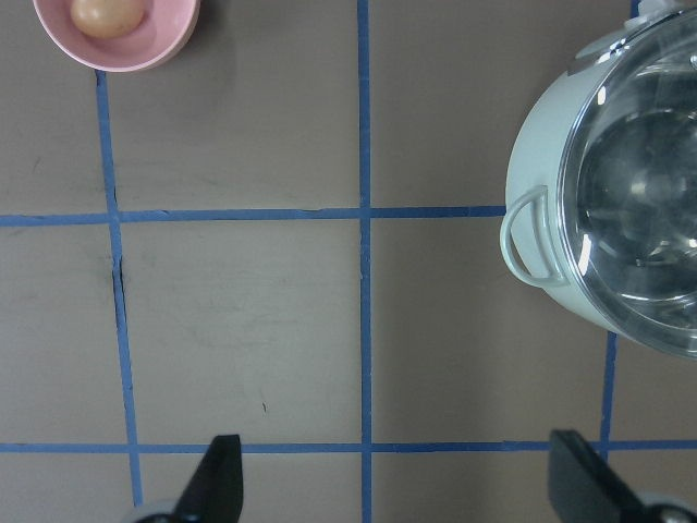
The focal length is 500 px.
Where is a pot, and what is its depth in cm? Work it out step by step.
Position in the image: (539, 142)
Opposite edges: (598, 39), (598, 325)
Apparent span = 325 - 39 = 286 px
Real span ≈ 20.8 cm
Depth = focal length · real span / apparent span = 500 · 20.8 / 286 = 36.4 cm
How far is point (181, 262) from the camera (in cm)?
49.2
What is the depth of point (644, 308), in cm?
37.9
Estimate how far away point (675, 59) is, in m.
0.355
